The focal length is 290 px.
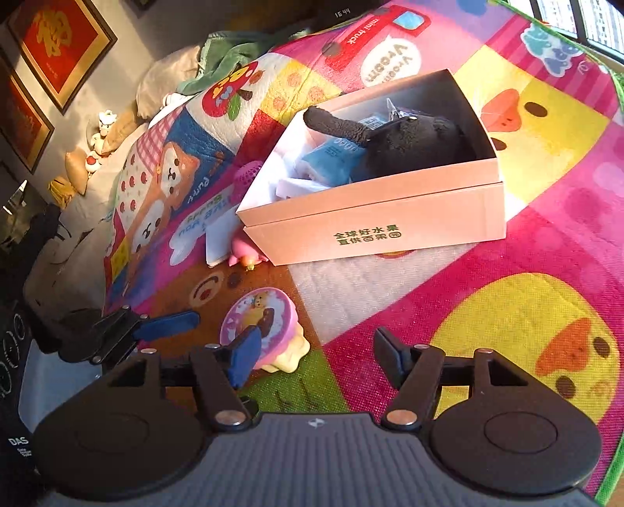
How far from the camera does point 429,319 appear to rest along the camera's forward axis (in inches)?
6.71

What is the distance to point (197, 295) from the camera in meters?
0.30

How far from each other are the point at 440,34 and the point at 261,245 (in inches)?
14.07

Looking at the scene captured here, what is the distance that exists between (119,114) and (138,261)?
3.491ft

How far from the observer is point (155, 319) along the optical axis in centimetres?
20.6

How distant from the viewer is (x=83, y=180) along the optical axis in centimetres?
127.0

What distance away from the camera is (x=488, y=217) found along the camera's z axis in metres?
0.16

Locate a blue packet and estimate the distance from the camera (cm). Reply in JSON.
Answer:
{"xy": [332, 158], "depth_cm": 26.6}

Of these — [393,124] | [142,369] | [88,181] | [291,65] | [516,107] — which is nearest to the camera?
[142,369]

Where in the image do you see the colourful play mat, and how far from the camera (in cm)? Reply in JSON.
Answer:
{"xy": [507, 293], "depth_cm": 15.3}

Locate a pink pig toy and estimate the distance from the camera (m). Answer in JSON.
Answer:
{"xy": [246, 254], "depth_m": 0.263}

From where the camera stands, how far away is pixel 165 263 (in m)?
0.39

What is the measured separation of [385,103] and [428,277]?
0.22 meters

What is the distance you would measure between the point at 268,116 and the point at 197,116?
17.1 cm

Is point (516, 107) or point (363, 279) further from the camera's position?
point (516, 107)

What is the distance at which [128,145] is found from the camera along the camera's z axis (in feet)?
3.61

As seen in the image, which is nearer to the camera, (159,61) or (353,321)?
(353,321)

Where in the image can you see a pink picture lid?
(261, 328)

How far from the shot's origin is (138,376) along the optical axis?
0.07 m

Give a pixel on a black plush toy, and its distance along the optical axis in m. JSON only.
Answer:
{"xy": [413, 144], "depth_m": 0.185}

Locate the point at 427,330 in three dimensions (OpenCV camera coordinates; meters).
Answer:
(0.068, 0.042, 0.167)

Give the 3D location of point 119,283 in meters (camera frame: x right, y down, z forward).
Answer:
(-0.465, 0.047, 0.570)

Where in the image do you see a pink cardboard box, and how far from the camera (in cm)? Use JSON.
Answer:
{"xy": [374, 230], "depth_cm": 20.0}
